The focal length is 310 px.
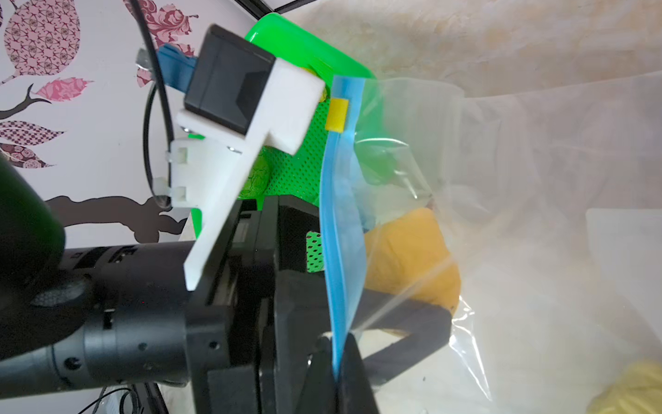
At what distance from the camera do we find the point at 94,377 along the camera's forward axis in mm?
133

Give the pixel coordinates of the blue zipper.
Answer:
[339,222]

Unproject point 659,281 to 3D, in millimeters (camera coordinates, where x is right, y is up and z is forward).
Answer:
(194, -40, 186)

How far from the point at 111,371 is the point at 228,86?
11.5 cm

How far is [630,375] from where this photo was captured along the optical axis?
0.187 meters

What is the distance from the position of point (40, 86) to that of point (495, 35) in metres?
0.708

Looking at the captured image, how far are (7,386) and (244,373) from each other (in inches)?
3.86

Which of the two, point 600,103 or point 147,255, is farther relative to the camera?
point 600,103

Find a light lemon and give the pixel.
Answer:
(409, 260)

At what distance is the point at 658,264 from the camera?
0.617 feet

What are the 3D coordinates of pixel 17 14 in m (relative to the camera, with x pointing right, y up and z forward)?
(-0.513, 0.296, 0.488)

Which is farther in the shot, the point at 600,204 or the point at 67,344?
the point at 600,204

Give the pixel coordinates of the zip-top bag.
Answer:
(530,197)

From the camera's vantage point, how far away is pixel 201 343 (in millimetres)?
106

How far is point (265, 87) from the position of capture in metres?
0.108

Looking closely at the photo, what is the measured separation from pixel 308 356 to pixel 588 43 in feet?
0.998

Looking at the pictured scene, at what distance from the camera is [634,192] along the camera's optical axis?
0.201 metres

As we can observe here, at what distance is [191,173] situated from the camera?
129 millimetres

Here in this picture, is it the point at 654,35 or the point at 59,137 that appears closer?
the point at 654,35

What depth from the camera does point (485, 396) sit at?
234 millimetres
